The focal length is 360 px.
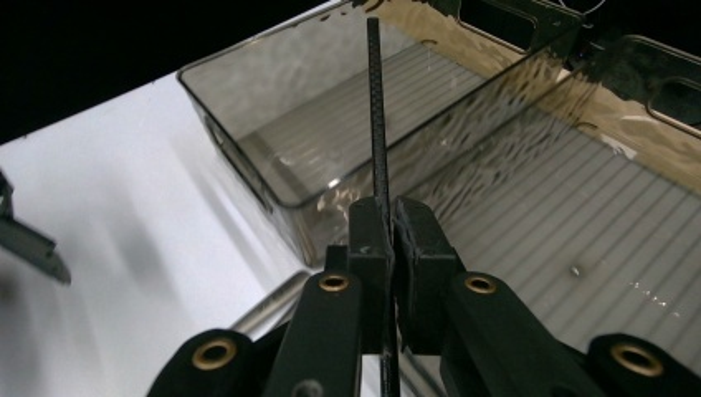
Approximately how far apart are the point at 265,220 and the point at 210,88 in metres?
0.109

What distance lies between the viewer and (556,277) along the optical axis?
0.723 ft

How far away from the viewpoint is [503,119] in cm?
27.5

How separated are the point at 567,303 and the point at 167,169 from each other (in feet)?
1.020

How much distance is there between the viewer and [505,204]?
25.6 centimetres

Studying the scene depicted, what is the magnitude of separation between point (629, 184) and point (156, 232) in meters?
0.348

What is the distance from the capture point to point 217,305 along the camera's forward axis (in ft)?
0.754

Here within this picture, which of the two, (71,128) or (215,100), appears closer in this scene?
(215,100)

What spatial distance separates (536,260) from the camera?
22.8 cm

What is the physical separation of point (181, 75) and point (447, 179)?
194 mm

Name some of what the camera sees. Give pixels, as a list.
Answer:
- chopstick [376, 124]

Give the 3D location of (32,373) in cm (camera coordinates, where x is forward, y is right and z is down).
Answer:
(21.5, -19.1, 10.5)

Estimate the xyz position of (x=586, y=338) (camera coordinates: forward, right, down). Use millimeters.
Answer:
(198, 131, 78)

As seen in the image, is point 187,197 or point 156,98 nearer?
point 187,197

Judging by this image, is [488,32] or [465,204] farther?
[488,32]

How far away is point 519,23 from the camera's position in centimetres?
30.2

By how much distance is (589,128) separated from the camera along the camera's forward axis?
28.8 cm

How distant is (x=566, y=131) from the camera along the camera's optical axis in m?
0.290
